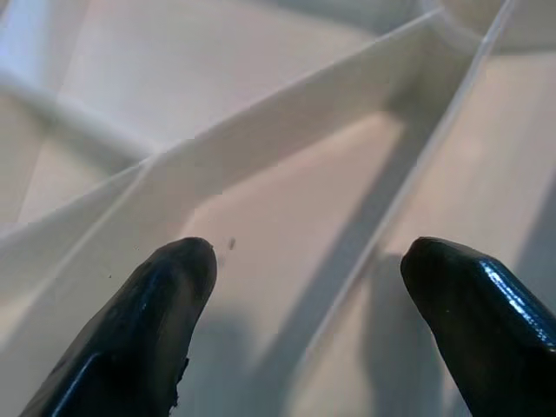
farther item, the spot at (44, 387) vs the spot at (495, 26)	The spot at (495, 26).
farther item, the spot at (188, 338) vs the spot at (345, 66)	The spot at (345, 66).
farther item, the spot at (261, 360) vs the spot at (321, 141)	The spot at (321, 141).
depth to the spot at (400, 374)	4 inches.
